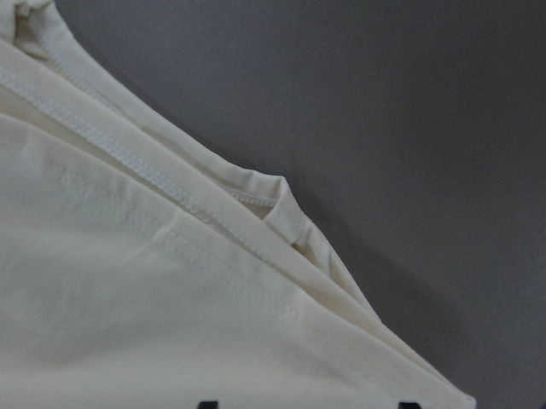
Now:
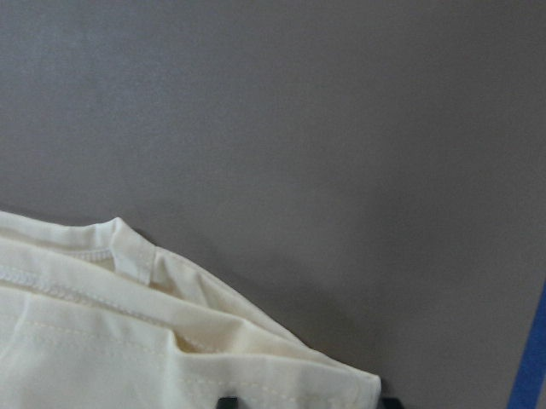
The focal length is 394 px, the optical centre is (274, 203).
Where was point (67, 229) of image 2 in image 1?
[229, 165]
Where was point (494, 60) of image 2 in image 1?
out of view
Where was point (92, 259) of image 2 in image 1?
[242, 200]
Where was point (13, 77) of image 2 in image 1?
[220, 1]
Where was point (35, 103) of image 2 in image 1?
[234, 36]
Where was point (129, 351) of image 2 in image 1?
[250, 289]
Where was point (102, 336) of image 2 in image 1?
[232, 268]
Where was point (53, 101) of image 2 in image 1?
[251, 42]
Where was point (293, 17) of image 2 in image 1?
[495, 63]
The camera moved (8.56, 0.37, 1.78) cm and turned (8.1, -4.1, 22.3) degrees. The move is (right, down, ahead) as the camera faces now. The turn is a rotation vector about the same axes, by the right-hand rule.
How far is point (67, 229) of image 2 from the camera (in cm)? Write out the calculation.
Same point in image 1: (229, 165)
Lens distortion: small
Corrected for the turn = (229, 165) rotated by (-8.1, 4.1, -22.3) degrees = (256, 234)
Disparity in x = 256 − 67 = 189 px
Pixels from centre = 256 − 274 = -18 px
Depth = (focal length × move right − pixels from centre × move ahead) / disparity = (394 × 8.56 − (-18) × 1.78) / 189 = (3372.64 − (-32.04)) / 189 = 3404.68 / 189 = 18.0 cm
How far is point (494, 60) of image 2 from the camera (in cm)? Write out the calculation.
Same point in image 1: out of view, so can't triangulate
Estimated depth ≈ 16.8 cm
